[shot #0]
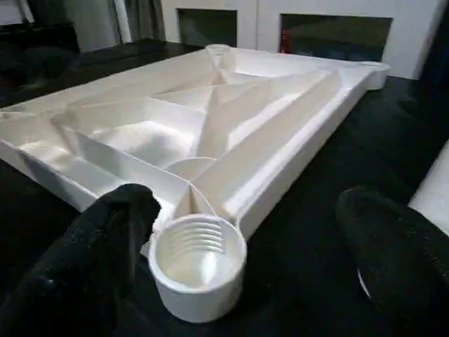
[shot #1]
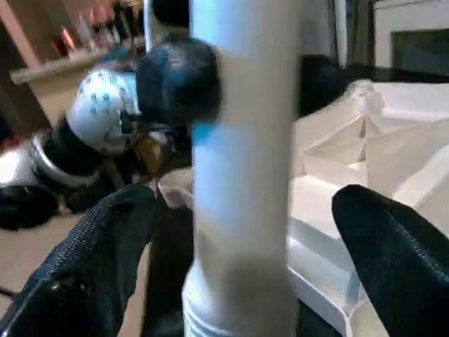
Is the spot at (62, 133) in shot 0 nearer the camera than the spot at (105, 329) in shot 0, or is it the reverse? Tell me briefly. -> The spot at (105, 329) in shot 0 sits closer.
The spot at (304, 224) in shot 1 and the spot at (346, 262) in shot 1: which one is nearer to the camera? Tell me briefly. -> The spot at (346, 262) in shot 1 is the nearer one.
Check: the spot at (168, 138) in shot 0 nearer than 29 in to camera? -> Yes
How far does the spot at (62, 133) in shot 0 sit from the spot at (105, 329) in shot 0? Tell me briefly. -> Just about 12.7 in.
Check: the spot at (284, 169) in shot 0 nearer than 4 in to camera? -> No
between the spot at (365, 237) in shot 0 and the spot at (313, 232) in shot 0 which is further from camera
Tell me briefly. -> The spot at (313, 232) in shot 0 is farther.
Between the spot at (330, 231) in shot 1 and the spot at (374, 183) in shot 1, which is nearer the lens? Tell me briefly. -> The spot at (330, 231) in shot 1 is nearer.
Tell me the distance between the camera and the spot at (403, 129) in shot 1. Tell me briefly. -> Roughly 17.8 in.
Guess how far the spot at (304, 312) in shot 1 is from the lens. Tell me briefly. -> Approximately 9.1 in.
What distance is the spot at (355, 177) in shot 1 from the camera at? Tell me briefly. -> Roughly 14.0 in.
